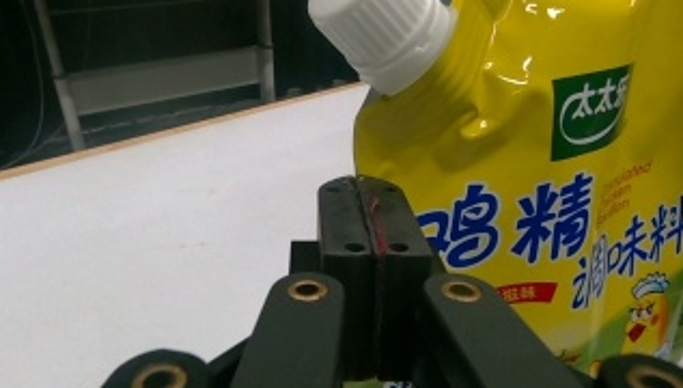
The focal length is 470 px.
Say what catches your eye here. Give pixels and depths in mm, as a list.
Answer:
- cap (382, 11): 92 mm

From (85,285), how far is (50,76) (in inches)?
57.15

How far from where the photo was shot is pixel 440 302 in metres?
0.069

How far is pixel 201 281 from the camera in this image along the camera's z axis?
29.0 cm

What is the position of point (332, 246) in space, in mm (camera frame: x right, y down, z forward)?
(-2, 9, 82)

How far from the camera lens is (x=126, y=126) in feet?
5.324

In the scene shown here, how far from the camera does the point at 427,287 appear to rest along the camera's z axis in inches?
2.84

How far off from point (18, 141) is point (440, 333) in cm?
179.5

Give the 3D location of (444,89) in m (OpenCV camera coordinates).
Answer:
(0.021, -0.022, 0.100)

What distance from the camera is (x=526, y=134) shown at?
106 mm

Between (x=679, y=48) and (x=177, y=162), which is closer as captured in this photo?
(x=679, y=48)

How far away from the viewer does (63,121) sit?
151.1 cm

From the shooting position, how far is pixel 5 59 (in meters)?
1.360

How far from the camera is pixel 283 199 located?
37.1 centimetres

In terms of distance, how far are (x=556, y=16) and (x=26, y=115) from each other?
1746 mm

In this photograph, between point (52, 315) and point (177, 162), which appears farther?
point (177, 162)

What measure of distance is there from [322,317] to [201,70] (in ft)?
5.711

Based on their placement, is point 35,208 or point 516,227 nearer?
point 516,227
